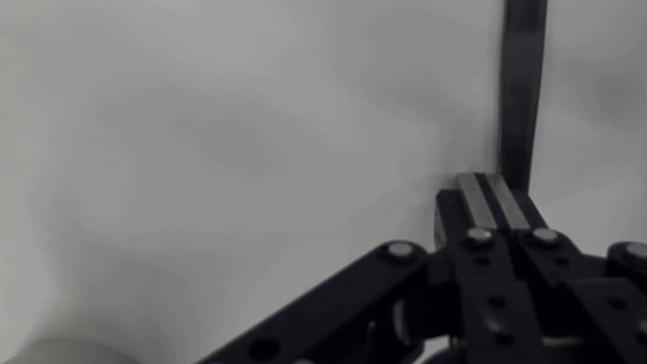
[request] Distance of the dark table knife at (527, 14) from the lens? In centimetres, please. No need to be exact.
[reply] 15 cm
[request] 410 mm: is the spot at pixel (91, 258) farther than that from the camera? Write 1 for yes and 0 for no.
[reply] 0
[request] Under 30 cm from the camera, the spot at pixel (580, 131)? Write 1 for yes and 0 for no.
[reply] 1
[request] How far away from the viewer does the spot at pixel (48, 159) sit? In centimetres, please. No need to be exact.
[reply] 18 cm
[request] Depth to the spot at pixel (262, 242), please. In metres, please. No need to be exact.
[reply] 0.18 m
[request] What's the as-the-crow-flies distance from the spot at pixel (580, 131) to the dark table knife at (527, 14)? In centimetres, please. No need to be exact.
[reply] 4 cm
